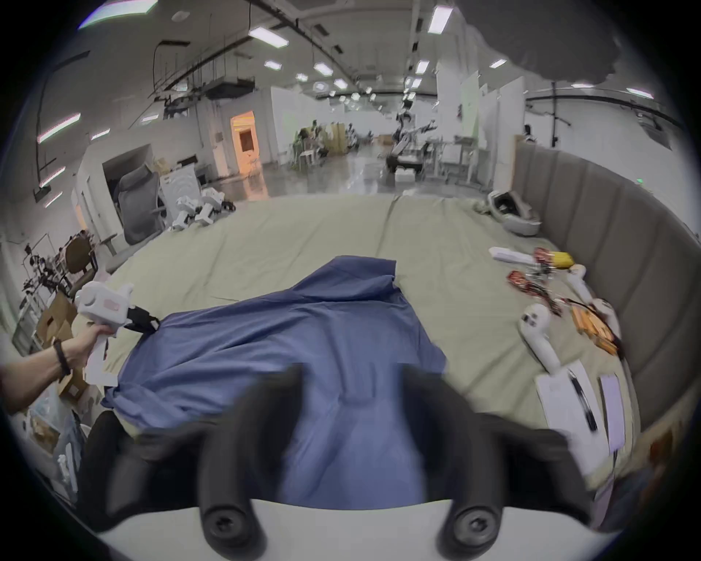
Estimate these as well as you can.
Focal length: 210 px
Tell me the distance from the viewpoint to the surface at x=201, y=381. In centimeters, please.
26.6 cm
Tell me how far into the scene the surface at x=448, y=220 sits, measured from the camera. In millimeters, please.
698 mm
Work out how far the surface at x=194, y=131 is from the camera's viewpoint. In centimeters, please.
450.6 cm
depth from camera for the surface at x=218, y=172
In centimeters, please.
561.3 cm
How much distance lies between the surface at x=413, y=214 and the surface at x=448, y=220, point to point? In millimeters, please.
135 mm
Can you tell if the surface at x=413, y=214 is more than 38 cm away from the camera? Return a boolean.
true
